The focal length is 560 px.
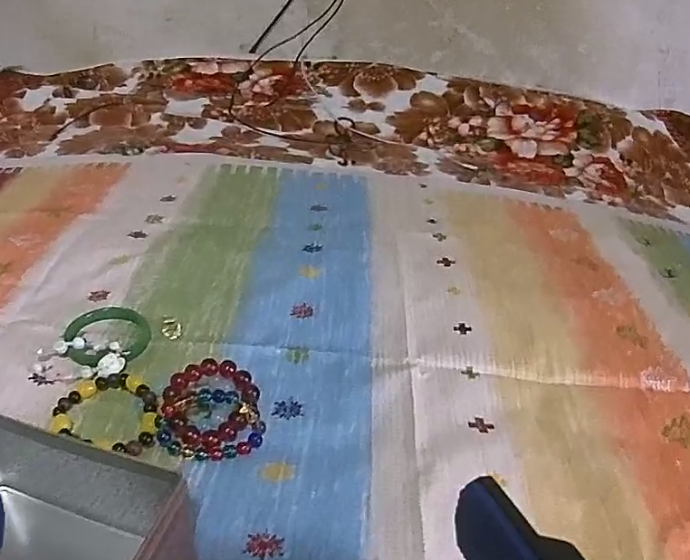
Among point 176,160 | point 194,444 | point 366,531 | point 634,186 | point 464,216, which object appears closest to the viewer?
point 366,531

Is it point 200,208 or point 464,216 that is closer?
point 200,208

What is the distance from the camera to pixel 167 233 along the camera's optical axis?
0.588 metres

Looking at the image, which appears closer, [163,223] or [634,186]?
[163,223]

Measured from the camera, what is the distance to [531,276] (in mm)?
590

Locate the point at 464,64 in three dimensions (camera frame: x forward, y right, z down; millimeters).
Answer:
(1128, 274, -464)

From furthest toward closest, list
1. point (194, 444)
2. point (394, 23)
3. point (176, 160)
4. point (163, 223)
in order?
point (394, 23) > point (176, 160) > point (163, 223) > point (194, 444)

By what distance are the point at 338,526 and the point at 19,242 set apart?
1.584ft

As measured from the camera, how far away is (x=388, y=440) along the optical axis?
0.363 meters

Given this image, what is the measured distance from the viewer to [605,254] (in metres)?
0.672

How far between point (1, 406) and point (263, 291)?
25.2 centimetres

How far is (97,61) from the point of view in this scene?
3.855 ft

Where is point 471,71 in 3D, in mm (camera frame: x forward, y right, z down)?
(1135, 288, -450)

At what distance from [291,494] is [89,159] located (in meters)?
0.678

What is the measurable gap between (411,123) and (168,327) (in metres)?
0.699

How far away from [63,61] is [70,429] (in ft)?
3.839

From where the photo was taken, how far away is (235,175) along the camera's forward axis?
0.756 metres

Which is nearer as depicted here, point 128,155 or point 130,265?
point 130,265

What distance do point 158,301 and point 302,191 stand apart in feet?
1.008

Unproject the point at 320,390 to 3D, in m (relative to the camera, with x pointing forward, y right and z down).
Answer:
(0.402, -0.017, 0.080)

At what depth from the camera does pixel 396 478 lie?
1.096ft

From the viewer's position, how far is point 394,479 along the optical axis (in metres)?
0.332

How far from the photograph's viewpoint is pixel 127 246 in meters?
0.560
